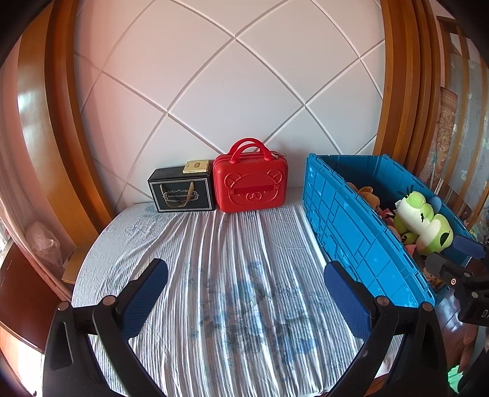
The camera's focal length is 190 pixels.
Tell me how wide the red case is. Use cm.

roughly 29.2 centimeters

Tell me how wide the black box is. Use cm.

roughly 19.9 centimeters

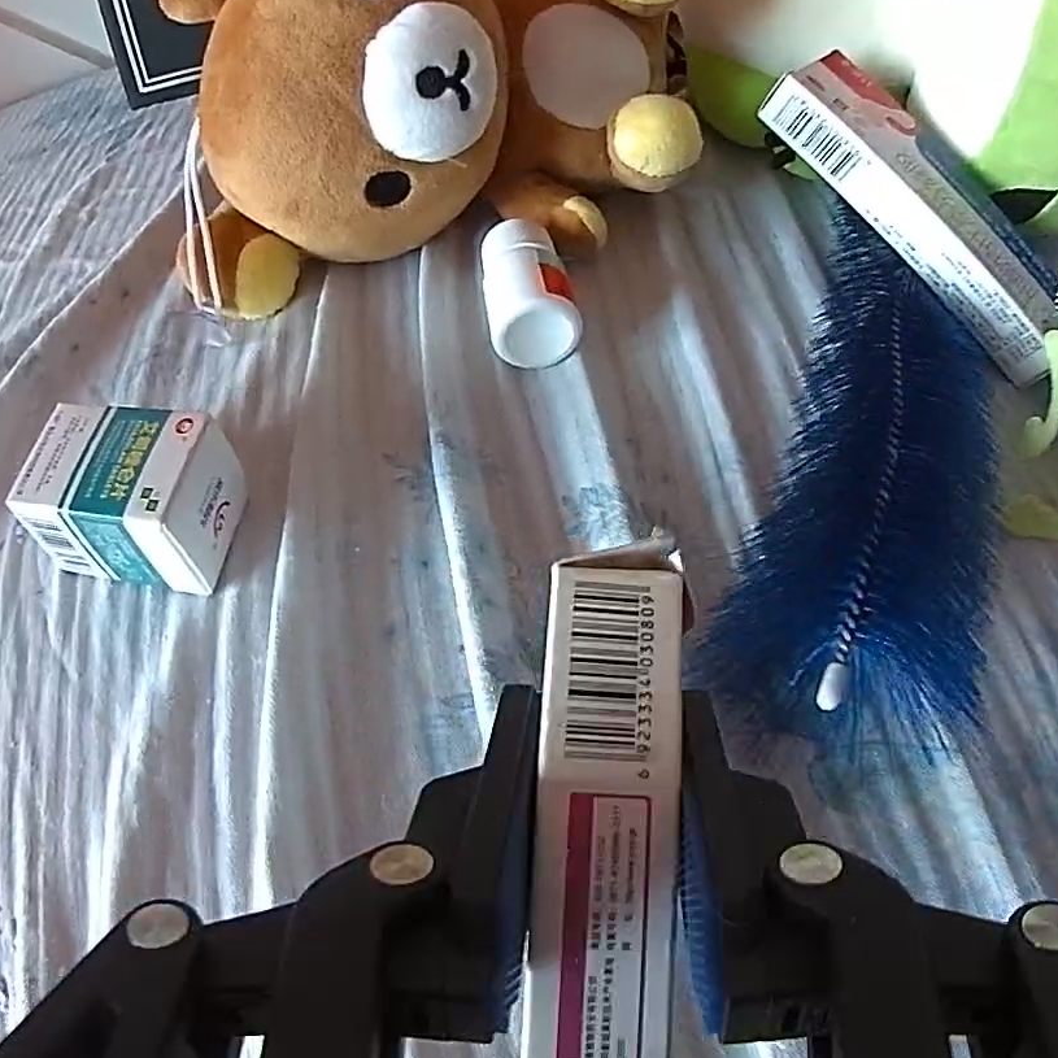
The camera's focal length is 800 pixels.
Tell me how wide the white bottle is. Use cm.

roughly 2.6 centimeters

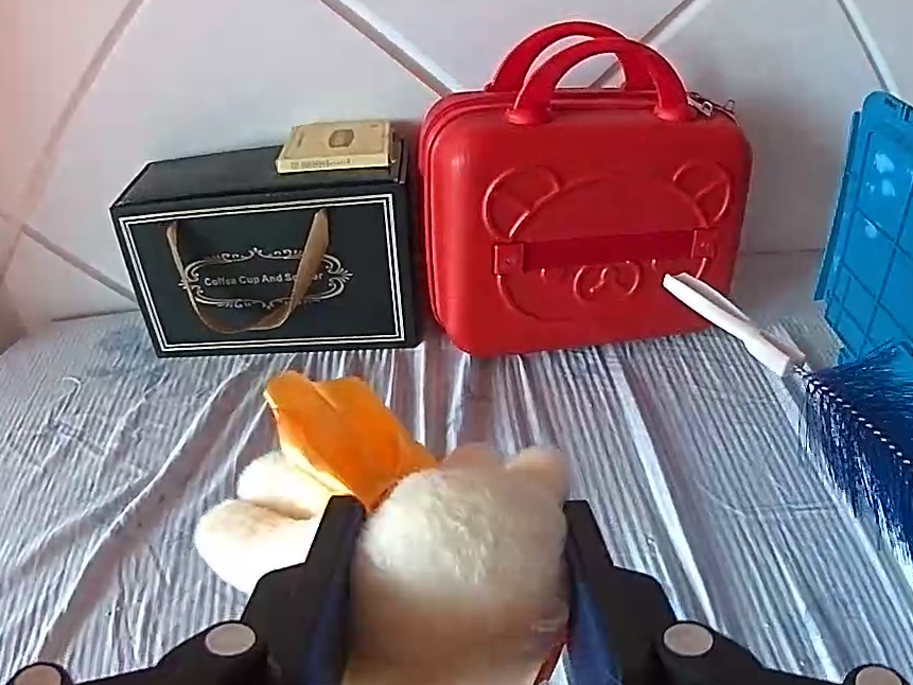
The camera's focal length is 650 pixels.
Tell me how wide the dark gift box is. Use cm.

roughly 19.8 centimeters

